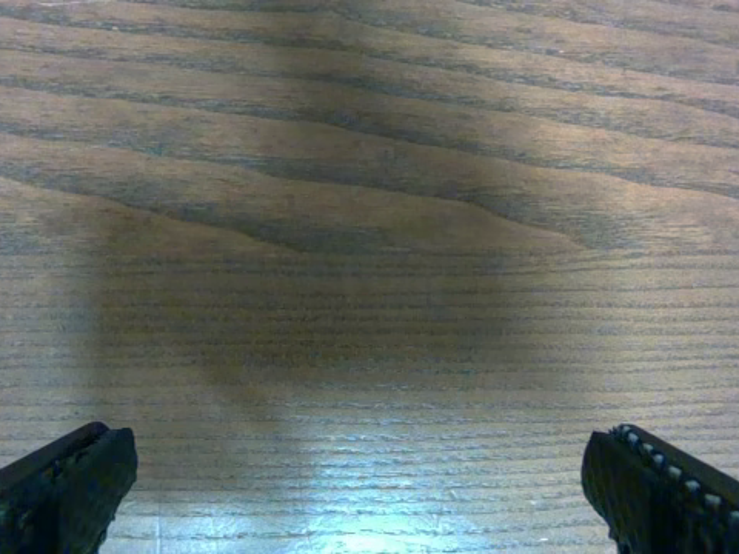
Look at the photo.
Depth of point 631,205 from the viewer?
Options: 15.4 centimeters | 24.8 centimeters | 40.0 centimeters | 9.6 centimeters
15.4 centimeters
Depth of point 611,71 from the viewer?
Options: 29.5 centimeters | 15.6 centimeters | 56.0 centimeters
15.6 centimeters
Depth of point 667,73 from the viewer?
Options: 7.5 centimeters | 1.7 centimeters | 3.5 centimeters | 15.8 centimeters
15.8 centimeters
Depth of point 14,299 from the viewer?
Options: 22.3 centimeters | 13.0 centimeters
13.0 centimeters
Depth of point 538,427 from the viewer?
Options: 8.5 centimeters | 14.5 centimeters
14.5 centimeters
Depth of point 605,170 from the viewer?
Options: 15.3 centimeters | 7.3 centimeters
15.3 centimeters
